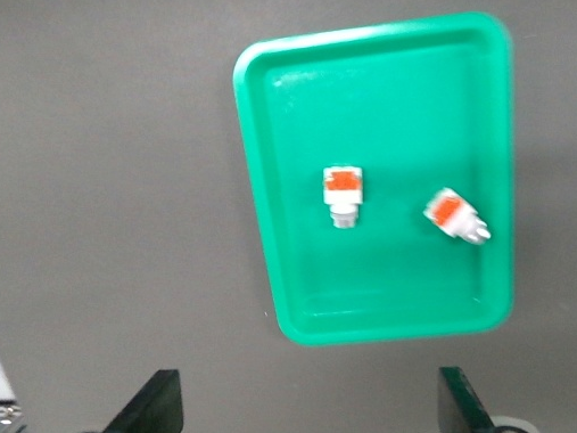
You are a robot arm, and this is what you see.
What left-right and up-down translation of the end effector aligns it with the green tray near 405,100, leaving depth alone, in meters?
right 0.078 meters, then up 0.169 meters
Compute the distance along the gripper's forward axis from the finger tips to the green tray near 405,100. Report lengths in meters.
0.302 meters
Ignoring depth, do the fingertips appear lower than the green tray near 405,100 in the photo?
yes
